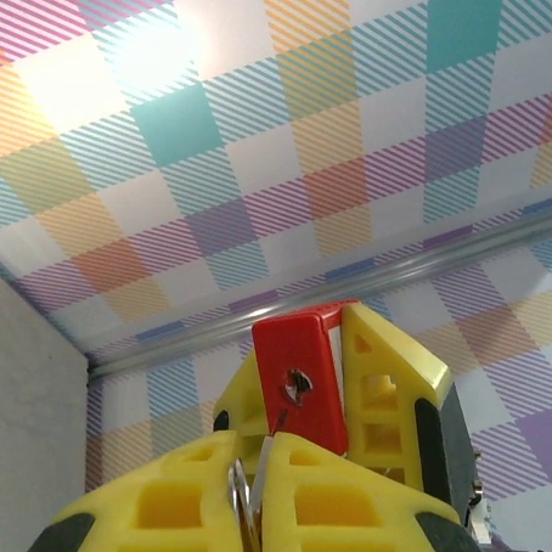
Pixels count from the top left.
Q1. Is the gripper on the left-hand side of the keyhole at (296, 382)? Reply YES or NO.
A1. YES

Q2. Does a 5 cm forward stroke of the gripper carry the fingertips past the keyhole at (296, 382)? Reply YES or NO.
A2. YES

Q3. The thin metal key at (240, 501) is where the keyhole at (296, 382) needs to go. Does it have to move closer to the camera or farther from the camera?
A3. closer

